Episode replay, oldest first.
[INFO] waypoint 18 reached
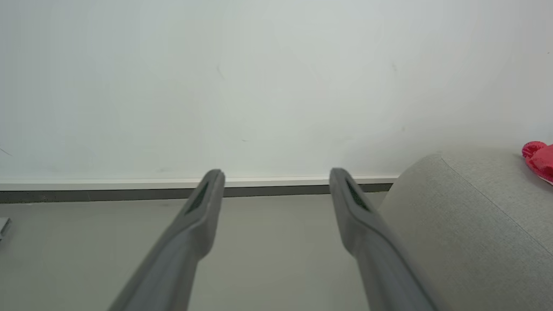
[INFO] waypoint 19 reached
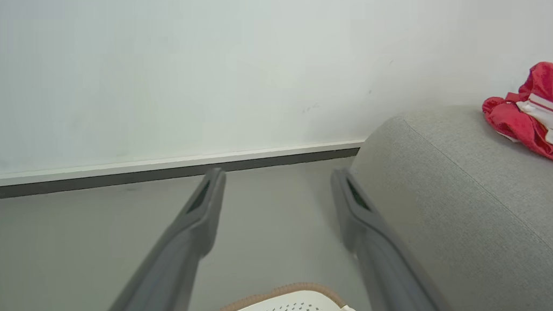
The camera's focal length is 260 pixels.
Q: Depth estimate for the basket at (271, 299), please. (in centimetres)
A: From the lens, the basket at (271, 299) is about 41 cm away.
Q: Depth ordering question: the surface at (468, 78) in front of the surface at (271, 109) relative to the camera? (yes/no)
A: no
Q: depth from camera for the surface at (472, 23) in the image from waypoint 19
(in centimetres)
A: Measured from the camera, the surface at (472, 23) in the image from waypoint 19 is 76 cm away.
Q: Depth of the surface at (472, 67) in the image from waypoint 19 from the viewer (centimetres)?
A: Relative to the camera, the surface at (472, 67) in the image from waypoint 19 sits at a depth of 89 cm.
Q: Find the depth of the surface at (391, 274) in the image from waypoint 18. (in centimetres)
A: The scene depth at the surface at (391, 274) in the image from waypoint 18 is 6 cm.
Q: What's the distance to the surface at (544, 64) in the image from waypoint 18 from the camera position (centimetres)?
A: The distance from the camera to the surface at (544, 64) in the image from waypoint 18 comes out to 79 cm.
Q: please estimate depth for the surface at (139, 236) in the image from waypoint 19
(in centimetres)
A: The surface at (139, 236) in the image from waypoint 19 appears at a camera distance of 59 cm.
